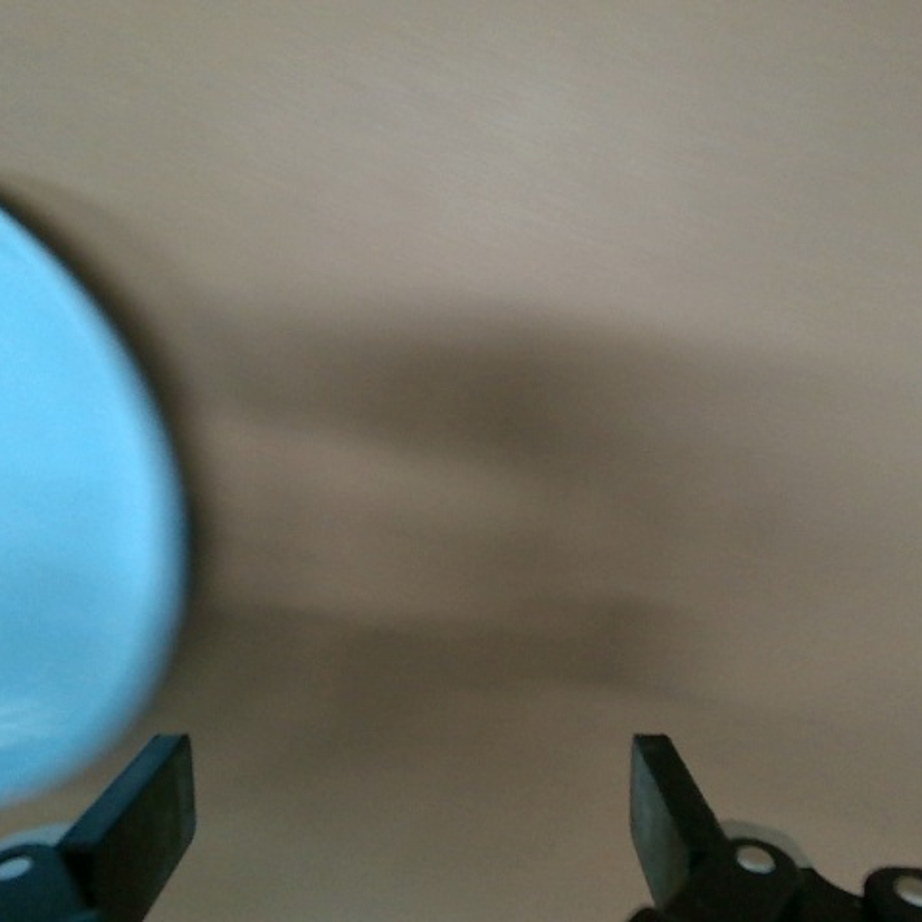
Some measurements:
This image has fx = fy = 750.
**What about the blue plate @ x=14, y=498, within 4 inches of the jaw tips?**
No

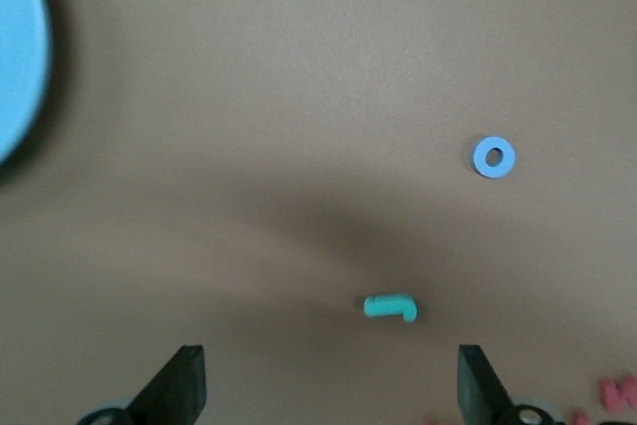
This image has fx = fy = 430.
**What about the blue plate @ x=26, y=40, within 20 inches of the jaw tips?**
Yes

